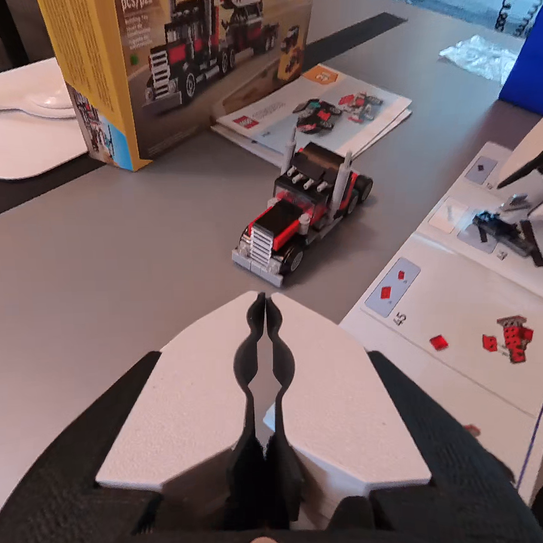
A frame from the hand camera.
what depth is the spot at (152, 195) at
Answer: 28.2 centimetres
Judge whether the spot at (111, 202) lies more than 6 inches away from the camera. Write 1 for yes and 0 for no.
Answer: 1
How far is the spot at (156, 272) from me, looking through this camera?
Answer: 23.0 centimetres
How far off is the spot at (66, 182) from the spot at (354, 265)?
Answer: 23.2 centimetres
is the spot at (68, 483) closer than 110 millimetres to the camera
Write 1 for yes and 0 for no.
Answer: 1
